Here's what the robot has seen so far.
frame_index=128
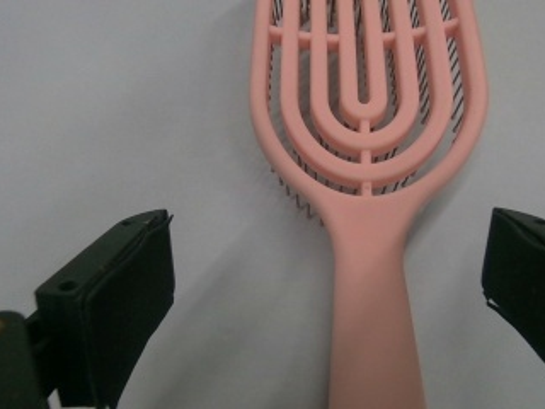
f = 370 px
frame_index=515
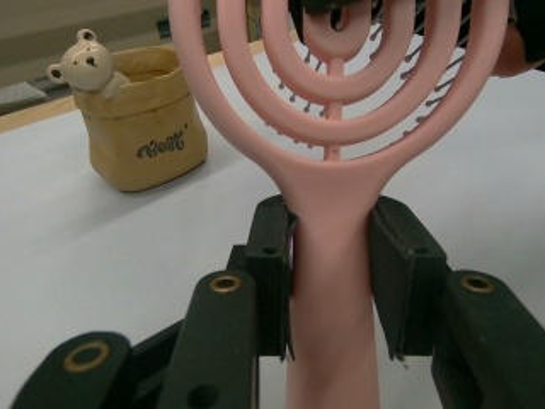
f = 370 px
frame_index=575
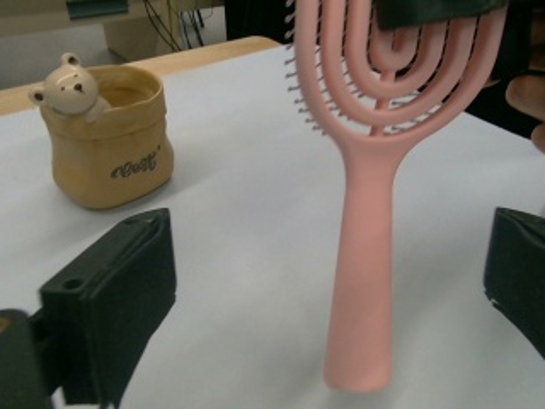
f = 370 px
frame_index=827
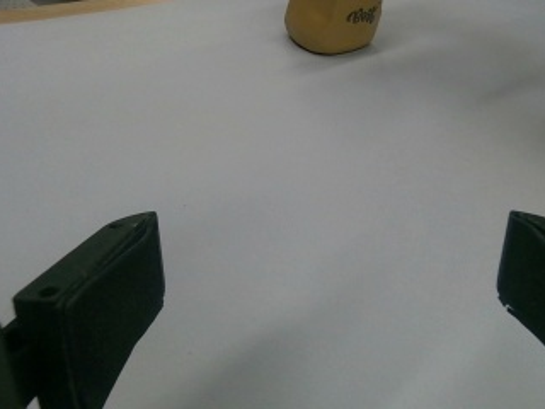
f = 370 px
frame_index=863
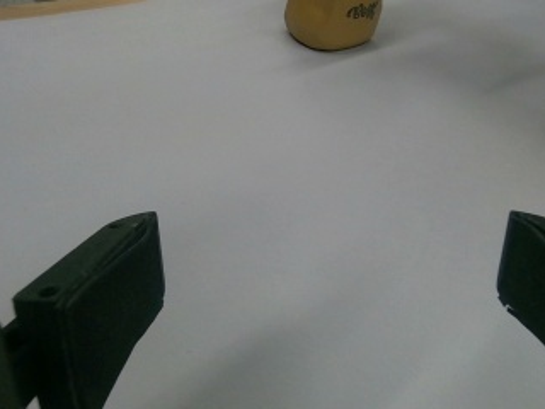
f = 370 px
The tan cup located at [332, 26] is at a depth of 297 mm.
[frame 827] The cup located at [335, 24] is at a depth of 296 mm.
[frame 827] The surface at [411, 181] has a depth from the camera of 211 mm.
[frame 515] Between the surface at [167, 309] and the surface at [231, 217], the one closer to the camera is the surface at [167, 309].
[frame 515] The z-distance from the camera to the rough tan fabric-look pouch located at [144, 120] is 238 mm.
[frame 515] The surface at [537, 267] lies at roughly 198 mm from the camera.
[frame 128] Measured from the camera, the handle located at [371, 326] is 96 mm away.
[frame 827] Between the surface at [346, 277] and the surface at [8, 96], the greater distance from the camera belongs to the surface at [8, 96].
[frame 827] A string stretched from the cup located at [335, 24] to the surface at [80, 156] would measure 216 mm.
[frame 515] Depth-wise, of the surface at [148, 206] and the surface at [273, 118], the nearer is the surface at [273, 118].
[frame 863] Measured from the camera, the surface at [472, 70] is 311 mm away.
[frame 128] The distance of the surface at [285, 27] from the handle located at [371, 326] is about 97 mm.
